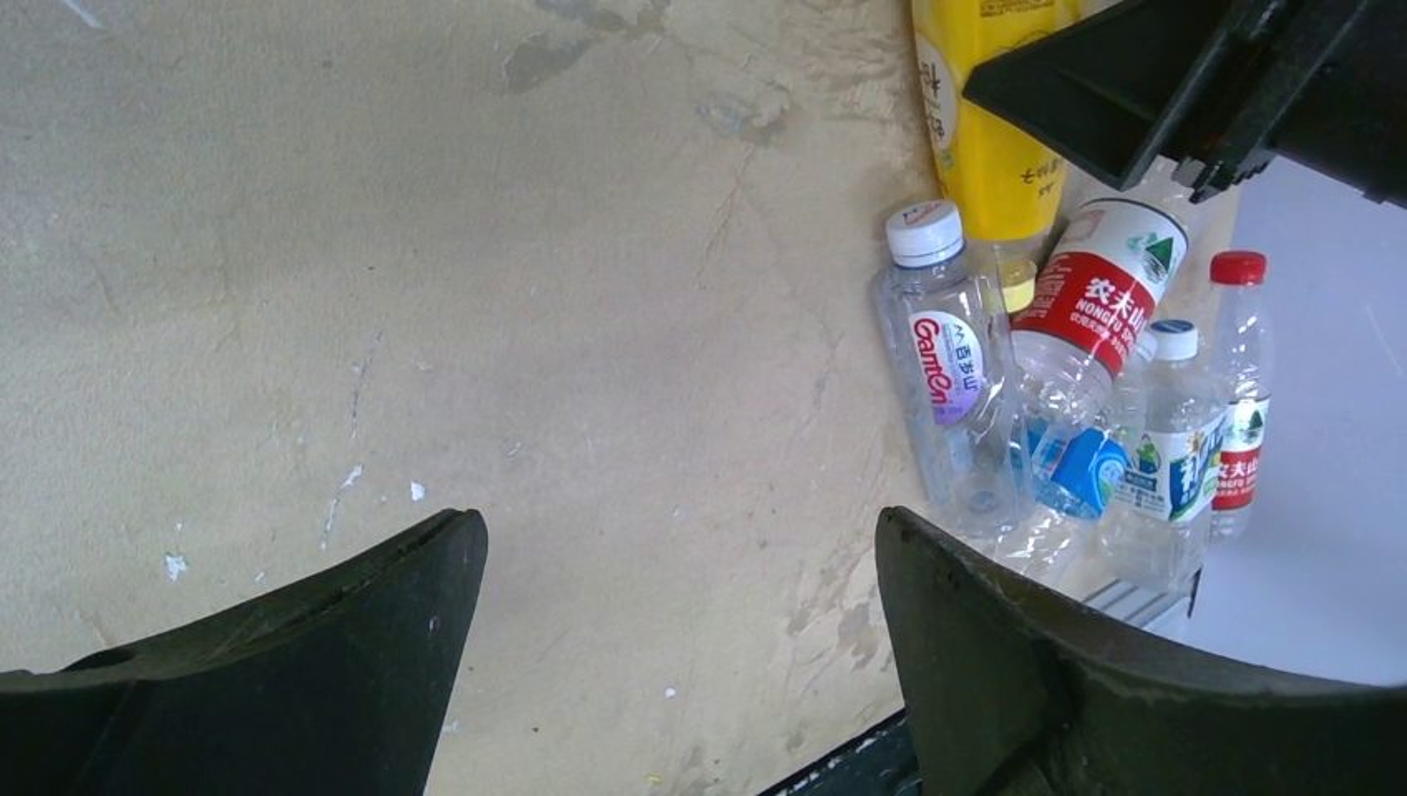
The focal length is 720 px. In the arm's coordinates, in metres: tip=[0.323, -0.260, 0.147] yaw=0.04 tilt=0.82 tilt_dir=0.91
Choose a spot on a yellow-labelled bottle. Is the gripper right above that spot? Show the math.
Yellow-labelled bottle: at (999, 169)
Where the gripper would land: (479, 397)
Error right in the picture ≈ 0.215 m
Error up in the picture ≈ 0.084 m
Picture right, in the arm's axes = (cos(yaw), sin(yaw)) = (cos(0.04), sin(0.04)) = (0.999, 0.040)
Picture up, in the arm's axes = (-sin(yaw), cos(yaw)) = (-0.040, 0.999)
Move = error right × picture right + error up × picture up = 0.215 × (0.999, 0.040) + 0.084 × (-0.040, 0.999) = (0.211, 0.093) m
Target = tip + move = (0.323, -0.260) + (0.211, 0.093) = (0.534, -0.167) m
Length of the move = √(0.211² + 0.093²) = 0.231 m
Lined up (within 0.02 m)? 0.231 ≥ 0.02, so no
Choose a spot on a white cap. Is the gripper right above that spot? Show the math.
White cap: at (925, 224)
Where the gripper would land: (479, 397)
Error right in the picture ≈ 0.185 m
Error up in the picture ≈ 0.061 m
Picture right, in the arm's axes = (cos(yaw), sin(yaw)) = (cos(0.04), sin(0.04)) = (0.999, 0.040)
Picture up, in the arm's axes = (-sin(yaw), cos(yaw)) = (-0.040, 0.999)
Move = error right × picture right + error up × picture up = 0.185 × (0.999, 0.040) + 0.061 × (-0.040, 0.999) = (0.182, 0.068) m
Target = tip + move = (0.323, -0.260) + (0.182, 0.068) = (0.505, -0.192) m
Length of the move = √(0.182² + 0.068²) = 0.194 m
Lined up (within 0.02 m)? 0.194 ≥ 0.02, so no
